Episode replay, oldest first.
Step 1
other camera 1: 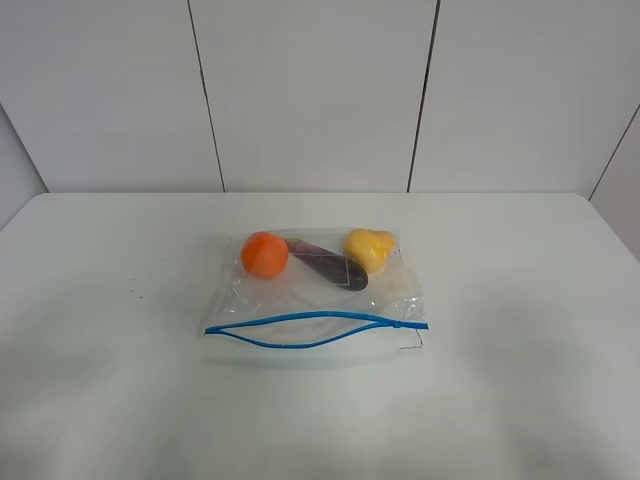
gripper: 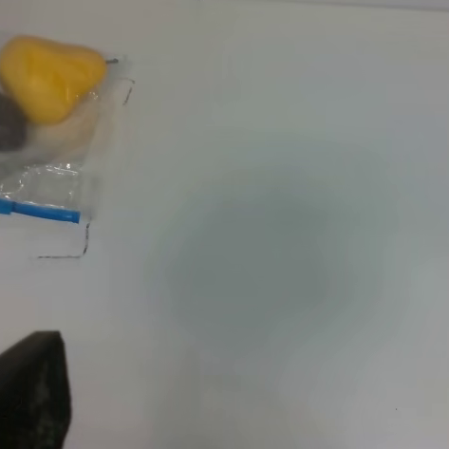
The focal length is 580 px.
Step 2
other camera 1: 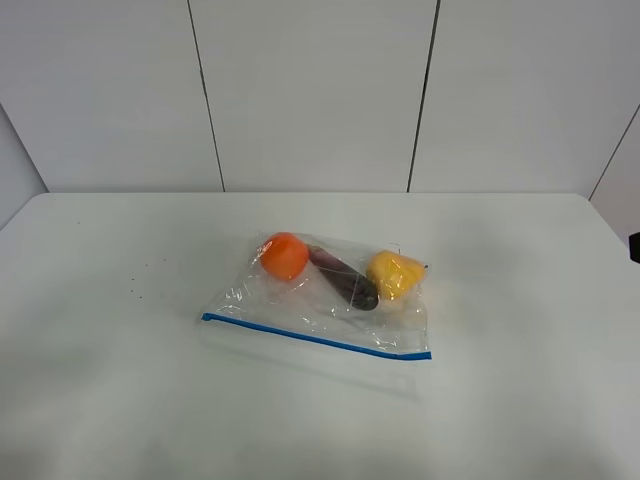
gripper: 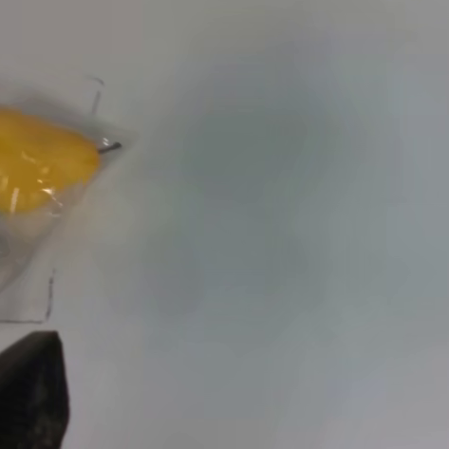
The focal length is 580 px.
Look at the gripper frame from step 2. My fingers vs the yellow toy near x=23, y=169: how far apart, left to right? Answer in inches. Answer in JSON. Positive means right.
{"right_in": -6.7}
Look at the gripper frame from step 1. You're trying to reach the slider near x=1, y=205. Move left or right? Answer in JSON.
{"answer": "left"}
